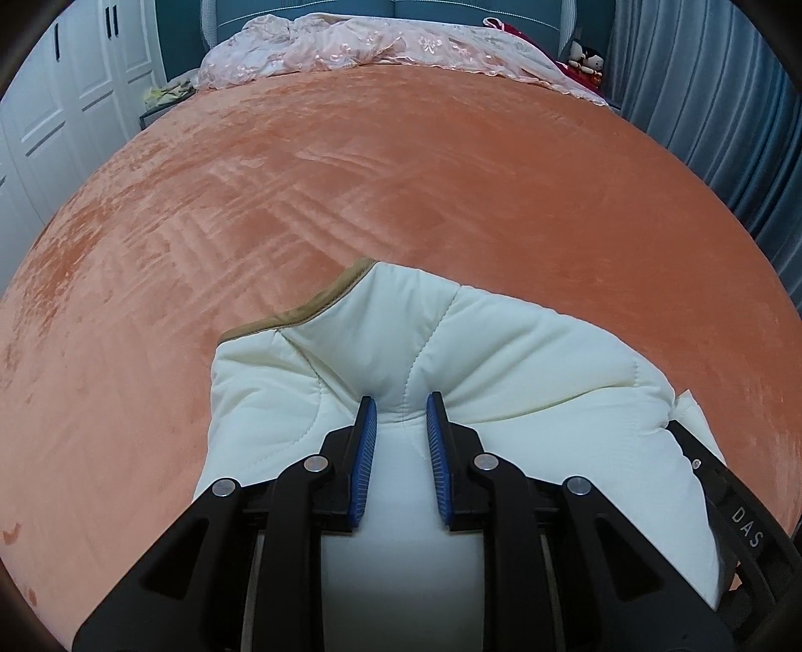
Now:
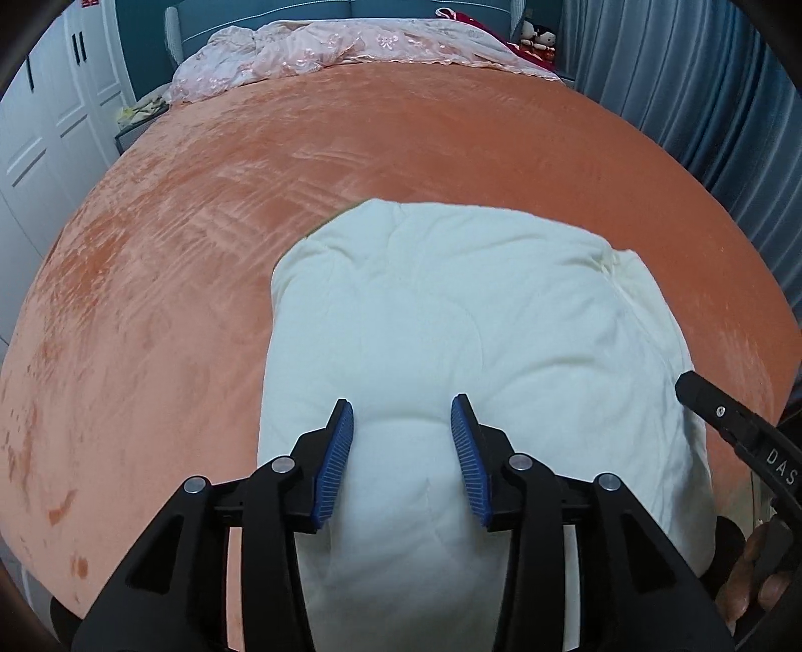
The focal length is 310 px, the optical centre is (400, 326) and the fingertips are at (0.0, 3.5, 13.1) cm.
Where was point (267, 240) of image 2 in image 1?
[231, 272]
